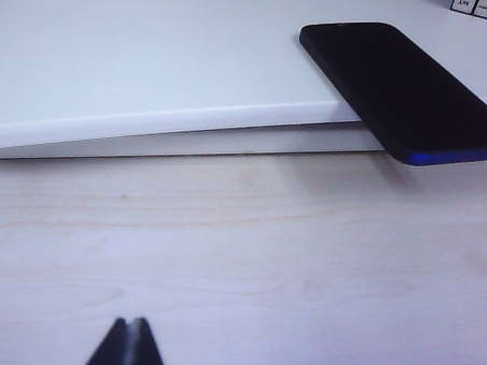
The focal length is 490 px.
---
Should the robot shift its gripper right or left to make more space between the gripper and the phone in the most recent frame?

Left.

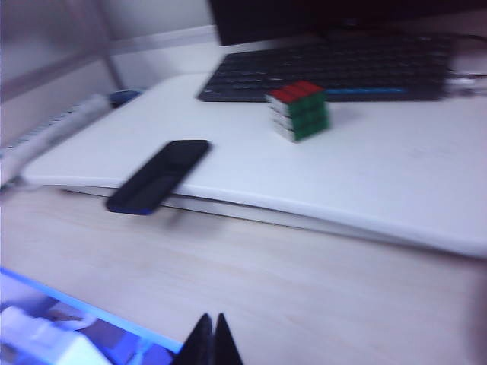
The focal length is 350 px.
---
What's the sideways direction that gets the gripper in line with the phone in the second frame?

Left.

